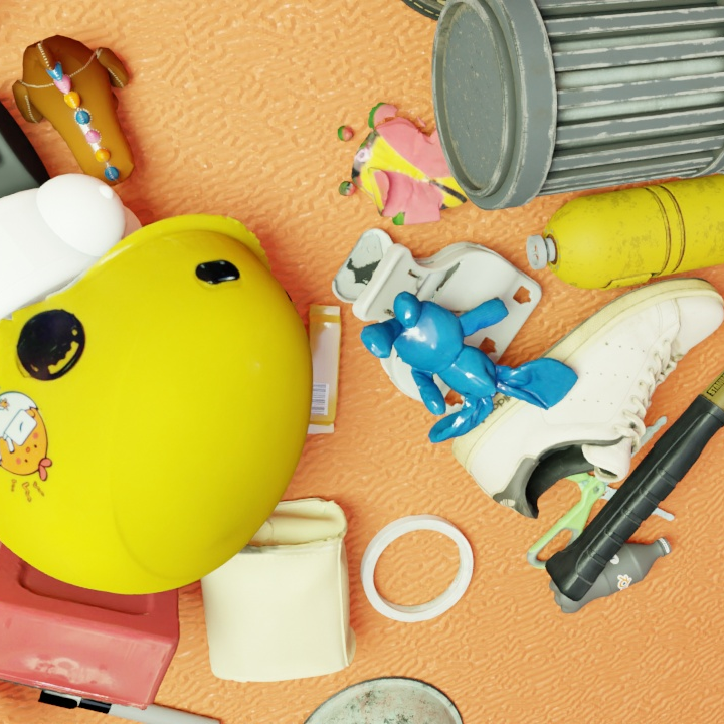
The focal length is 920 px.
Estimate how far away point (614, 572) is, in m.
0.780
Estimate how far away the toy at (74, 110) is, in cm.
55.7
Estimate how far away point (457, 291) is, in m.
0.644
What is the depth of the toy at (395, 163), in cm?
65.0
